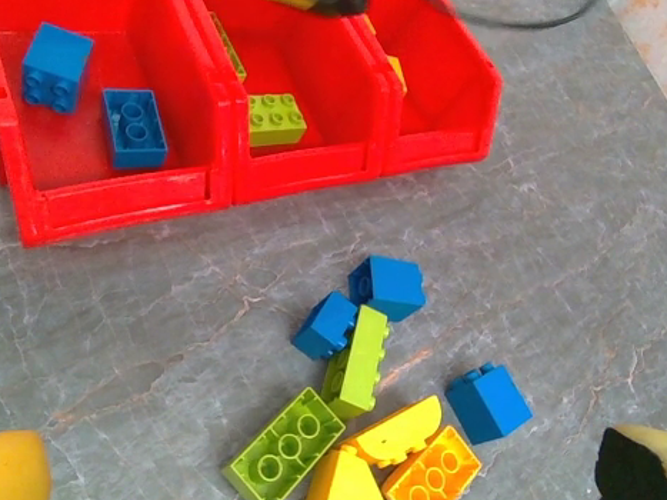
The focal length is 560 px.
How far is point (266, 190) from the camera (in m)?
0.359
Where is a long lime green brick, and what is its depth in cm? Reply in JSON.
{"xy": [287, 447], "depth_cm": 30.7}
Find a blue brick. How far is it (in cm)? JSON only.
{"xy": [386, 283], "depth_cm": 36.6}
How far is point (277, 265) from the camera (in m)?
0.376
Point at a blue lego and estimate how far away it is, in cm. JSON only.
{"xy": [56, 57], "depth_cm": 33.7}
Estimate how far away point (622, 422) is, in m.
0.440
